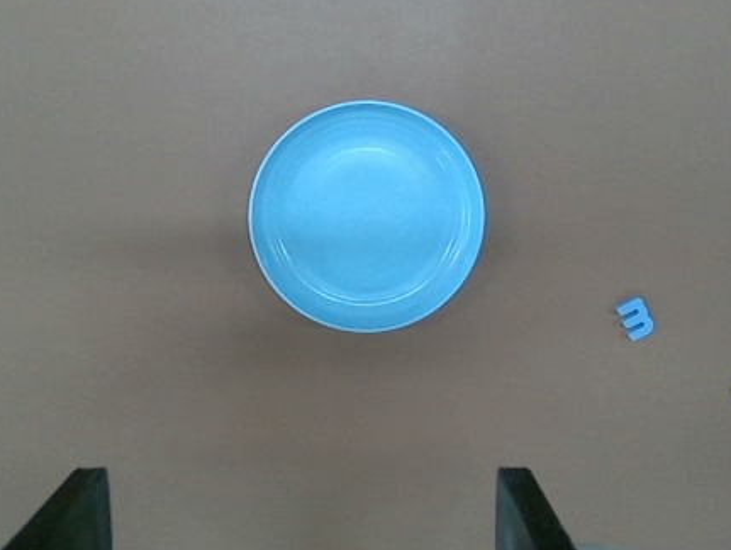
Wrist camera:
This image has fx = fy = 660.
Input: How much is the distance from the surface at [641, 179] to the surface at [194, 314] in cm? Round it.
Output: 41
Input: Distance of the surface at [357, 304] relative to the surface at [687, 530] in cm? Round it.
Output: 40
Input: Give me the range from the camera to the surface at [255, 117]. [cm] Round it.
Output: 55
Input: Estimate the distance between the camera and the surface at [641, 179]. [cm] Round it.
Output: 57
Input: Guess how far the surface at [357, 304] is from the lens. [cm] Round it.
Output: 58
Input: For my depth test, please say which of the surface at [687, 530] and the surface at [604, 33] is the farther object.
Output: surface at [687, 530]
